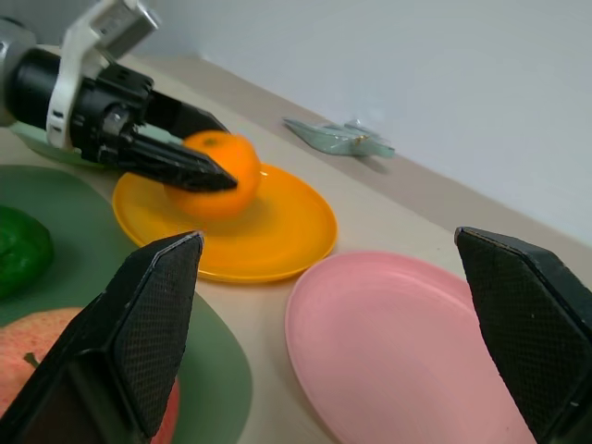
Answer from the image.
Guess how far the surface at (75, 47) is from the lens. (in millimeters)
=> 212 millimeters
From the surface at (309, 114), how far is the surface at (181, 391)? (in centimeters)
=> 61.1 centimeters
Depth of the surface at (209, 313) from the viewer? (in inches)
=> 9.5 inches
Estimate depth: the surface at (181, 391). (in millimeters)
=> 192 millimeters
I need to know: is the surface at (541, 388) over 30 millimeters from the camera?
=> yes
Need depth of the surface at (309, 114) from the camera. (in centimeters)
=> 71.5 centimeters
